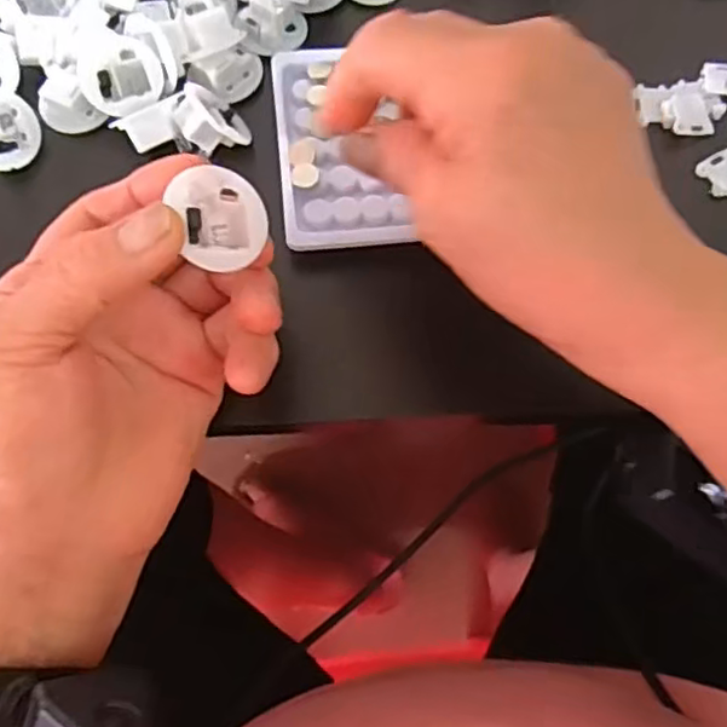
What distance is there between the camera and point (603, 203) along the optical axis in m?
0.196

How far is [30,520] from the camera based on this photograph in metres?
0.228

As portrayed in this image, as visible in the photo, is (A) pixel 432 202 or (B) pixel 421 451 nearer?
(A) pixel 432 202

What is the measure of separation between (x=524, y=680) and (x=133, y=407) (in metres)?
0.202

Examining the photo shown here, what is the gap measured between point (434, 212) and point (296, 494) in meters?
0.786

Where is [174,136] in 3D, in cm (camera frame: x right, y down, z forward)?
(-7.7, -9.3, 31.7)

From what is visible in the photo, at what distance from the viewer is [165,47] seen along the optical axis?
1.050 ft

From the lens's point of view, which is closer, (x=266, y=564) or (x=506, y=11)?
(x=506, y=11)

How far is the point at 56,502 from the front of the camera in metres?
0.229

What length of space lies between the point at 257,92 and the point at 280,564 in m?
0.543

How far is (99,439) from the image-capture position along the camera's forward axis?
0.239 m

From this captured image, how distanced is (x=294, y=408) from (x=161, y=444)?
10.0 cm

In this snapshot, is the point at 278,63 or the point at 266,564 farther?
the point at 266,564

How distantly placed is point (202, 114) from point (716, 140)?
0.225 metres

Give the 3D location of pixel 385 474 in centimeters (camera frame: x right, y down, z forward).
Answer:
(2.8, 14.0, 98.5)

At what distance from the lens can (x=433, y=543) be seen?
3.392 feet

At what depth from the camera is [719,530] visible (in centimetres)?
25.0

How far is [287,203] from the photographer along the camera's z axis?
0.308 meters

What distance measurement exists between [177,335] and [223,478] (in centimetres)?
76.9

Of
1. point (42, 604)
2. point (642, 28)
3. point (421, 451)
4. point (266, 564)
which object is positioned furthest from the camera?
point (421, 451)

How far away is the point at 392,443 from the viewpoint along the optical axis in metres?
1.019

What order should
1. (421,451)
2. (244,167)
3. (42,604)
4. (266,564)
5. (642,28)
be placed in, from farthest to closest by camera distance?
(421,451) → (266,564) → (642,28) → (244,167) → (42,604)

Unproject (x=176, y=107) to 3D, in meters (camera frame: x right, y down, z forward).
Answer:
(-0.077, -0.105, 0.315)
